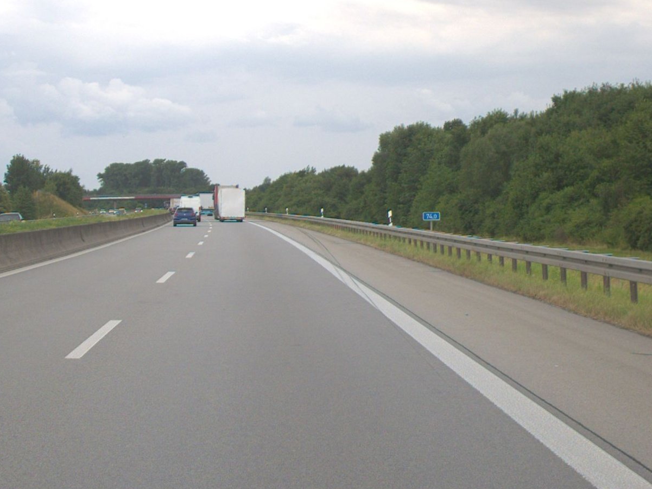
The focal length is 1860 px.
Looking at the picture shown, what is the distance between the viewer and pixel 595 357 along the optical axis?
18.6 metres

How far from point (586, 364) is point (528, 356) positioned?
3.16ft

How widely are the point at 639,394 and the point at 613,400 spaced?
531 millimetres

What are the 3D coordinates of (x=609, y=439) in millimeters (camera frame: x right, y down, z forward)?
(1851, 1264, 12221)

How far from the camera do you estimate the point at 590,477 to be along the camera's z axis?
10.5 m

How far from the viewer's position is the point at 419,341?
67.7ft

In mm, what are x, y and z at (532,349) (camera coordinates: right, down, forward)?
(2164, 1101, 19654)

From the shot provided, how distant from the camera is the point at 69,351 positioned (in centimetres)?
1924

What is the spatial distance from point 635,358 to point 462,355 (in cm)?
173

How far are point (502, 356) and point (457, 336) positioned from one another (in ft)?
8.80

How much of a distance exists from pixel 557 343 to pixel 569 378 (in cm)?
417

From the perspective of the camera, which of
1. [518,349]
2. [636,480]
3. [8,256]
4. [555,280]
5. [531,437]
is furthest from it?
[8,256]

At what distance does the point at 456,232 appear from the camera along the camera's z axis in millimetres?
52704

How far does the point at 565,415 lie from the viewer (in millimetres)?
13594

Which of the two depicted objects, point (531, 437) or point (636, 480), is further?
point (531, 437)

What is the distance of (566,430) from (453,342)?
806 centimetres

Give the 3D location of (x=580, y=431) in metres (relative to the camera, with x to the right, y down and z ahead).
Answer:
(1.72, 1.25, 12.63)

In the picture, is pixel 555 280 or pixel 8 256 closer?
pixel 555 280

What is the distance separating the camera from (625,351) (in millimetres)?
19473

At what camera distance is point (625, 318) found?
79.4 feet

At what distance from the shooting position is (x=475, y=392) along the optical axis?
15.3 meters

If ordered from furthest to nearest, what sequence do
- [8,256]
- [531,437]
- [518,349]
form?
[8,256] → [518,349] → [531,437]

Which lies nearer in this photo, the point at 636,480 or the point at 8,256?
the point at 636,480
